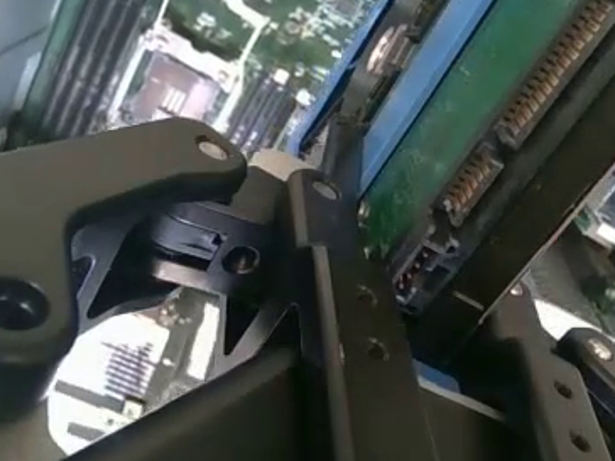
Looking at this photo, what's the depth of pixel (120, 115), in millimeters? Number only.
499

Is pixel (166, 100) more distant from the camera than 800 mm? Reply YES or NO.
NO

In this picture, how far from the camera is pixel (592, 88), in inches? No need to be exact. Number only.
3

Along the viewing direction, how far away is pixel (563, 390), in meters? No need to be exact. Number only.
0.09

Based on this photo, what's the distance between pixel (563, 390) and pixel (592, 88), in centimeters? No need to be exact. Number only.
4

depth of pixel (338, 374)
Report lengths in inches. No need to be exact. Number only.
3

